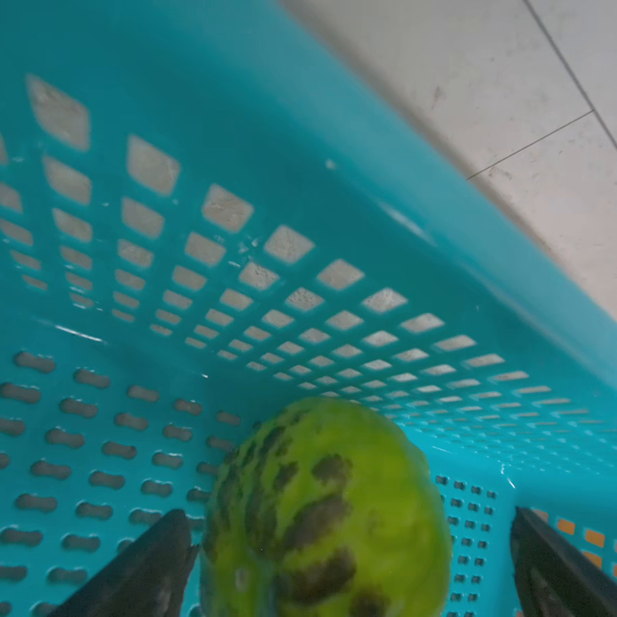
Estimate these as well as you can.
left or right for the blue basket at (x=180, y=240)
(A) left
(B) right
A
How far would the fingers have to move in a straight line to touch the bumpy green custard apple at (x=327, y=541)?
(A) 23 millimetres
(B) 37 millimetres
A
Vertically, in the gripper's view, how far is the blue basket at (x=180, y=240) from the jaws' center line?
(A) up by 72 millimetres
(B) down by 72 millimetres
A
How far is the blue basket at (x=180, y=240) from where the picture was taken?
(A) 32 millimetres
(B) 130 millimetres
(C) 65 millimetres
C
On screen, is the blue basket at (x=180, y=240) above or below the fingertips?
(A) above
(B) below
A
